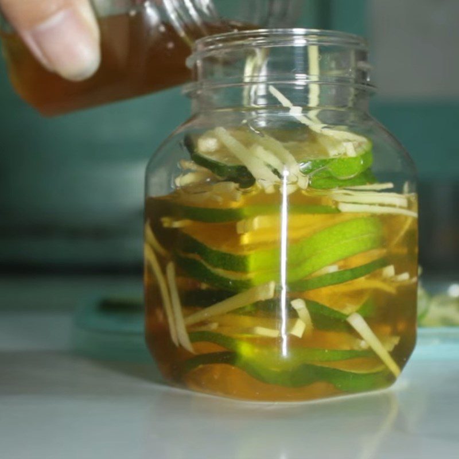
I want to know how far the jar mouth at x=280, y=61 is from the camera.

37.4 cm

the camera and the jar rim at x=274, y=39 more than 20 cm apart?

yes

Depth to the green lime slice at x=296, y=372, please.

35.5 cm

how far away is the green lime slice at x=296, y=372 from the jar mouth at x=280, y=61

9.1 cm

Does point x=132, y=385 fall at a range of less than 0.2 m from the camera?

no

